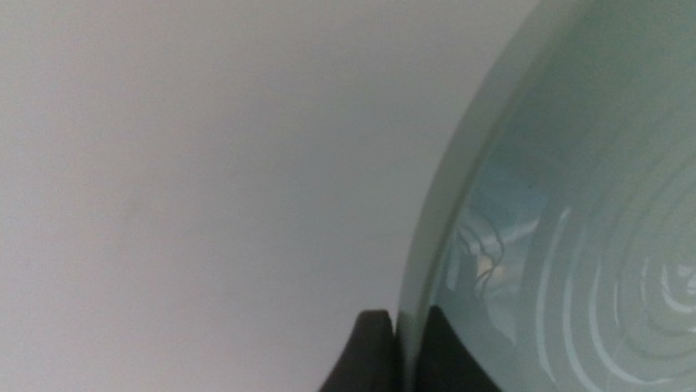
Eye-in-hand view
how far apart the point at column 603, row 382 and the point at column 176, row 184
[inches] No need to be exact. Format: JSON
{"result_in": 6}
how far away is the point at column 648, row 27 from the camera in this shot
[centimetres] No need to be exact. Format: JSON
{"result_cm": 12}
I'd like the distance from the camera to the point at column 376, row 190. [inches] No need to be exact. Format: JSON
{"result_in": 9}
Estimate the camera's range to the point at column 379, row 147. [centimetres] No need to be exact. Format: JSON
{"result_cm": 24}
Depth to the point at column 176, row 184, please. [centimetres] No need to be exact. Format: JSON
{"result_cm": 23}
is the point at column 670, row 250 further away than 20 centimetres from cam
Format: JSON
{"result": false}
